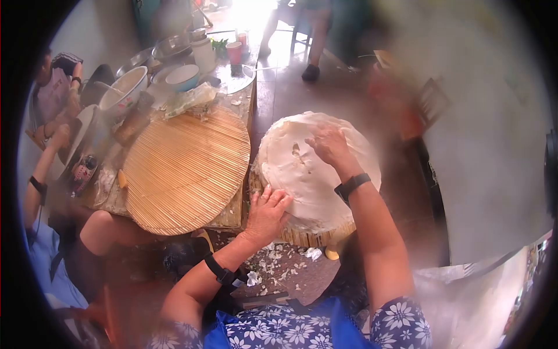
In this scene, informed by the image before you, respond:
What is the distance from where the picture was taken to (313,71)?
4.427ft

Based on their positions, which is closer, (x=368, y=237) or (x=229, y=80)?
(x=368, y=237)

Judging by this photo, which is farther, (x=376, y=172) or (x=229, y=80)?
(x=229, y=80)

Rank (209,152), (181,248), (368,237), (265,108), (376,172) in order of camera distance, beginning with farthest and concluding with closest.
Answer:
(265,108)
(376,172)
(209,152)
(181,248)
(368,237)

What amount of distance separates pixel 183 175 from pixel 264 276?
1.948 ft

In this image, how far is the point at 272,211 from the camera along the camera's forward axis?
39.1cm

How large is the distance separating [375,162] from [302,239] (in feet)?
1.124

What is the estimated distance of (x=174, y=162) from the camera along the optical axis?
416mm

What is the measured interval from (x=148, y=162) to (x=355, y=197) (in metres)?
0.552

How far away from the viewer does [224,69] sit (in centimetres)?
63.0

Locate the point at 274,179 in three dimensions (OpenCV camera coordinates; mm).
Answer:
(-35, 14, 466)

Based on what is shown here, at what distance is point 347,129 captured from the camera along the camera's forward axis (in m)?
0.542

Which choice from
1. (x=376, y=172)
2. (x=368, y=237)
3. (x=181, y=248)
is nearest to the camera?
(x=368, y=237)

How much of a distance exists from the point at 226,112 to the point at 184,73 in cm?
26.6

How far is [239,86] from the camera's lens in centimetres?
57.7

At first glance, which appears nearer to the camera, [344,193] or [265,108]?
[344,193]

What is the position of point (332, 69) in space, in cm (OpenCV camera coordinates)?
(43.5, -101.0, 148.2)

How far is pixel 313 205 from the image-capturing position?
1.476 ft

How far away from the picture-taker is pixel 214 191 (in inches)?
15.42

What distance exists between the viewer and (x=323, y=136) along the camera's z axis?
0.416 meters

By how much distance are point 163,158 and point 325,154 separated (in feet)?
1.452

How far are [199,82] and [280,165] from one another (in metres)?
0.473

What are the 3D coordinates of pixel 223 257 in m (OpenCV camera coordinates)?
(-0.134, 0.174, 0.324)
